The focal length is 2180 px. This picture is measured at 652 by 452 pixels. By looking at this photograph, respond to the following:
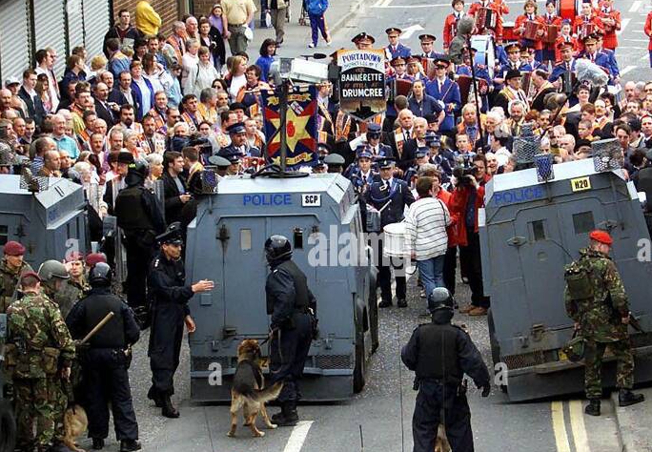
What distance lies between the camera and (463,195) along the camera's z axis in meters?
23.9

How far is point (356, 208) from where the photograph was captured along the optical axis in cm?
2119

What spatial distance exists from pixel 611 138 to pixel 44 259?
5988 mm

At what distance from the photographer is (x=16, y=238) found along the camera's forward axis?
20.8 m

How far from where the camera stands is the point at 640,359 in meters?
20.1

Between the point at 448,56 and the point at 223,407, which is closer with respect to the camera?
the point at 223,407

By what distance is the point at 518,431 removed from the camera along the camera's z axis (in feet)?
63.2

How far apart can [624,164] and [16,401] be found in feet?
27.7

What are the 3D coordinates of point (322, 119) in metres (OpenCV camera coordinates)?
(-0.04, -1.41, 29.03)

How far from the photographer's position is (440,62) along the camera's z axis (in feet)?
104

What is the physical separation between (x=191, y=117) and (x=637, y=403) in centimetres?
1128

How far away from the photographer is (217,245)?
65.4 feet

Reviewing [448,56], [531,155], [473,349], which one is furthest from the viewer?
[448,56]

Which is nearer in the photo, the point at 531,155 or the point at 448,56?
the point at 531,155

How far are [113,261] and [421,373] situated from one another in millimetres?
6644

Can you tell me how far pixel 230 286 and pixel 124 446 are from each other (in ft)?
6.50

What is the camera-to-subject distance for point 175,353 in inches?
788

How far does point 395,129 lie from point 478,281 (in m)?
4.51

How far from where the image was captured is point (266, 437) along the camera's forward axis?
19179 millimetres

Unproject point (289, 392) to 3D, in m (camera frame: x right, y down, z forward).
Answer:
(-0.33, 1.49, 19.49)

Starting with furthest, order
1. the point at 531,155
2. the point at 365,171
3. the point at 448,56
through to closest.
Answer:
the point at 448,56, the point at 365,171, the point at 531,155

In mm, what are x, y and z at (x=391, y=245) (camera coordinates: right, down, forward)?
(705, 211, 23544)

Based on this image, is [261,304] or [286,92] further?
[286,92]
